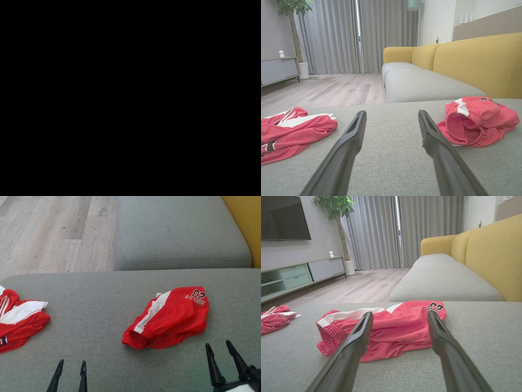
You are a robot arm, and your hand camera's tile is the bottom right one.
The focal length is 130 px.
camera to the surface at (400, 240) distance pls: From where the picture was taken, the surface at (400, 240) is about 373.1 centimetres away.
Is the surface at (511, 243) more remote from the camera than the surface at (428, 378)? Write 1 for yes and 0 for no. 1
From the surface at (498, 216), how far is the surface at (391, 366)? Between the surface at (498, 216) and the surface at (391, 366), the distance is 190.8 centimetres.
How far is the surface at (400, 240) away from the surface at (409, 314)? The 3D distance between the surface at (400, 240) and the surface at (409, 314) comes to 375.7 centimetres.
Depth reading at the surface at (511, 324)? As far as I can tell, the surface at (511, 324) is 28.7 centimetres from the camera.
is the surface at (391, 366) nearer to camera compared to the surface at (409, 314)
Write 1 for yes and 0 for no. 1
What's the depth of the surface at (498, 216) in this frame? From the lens, the surface at (498, 216) is about 140.2 centimetres away.
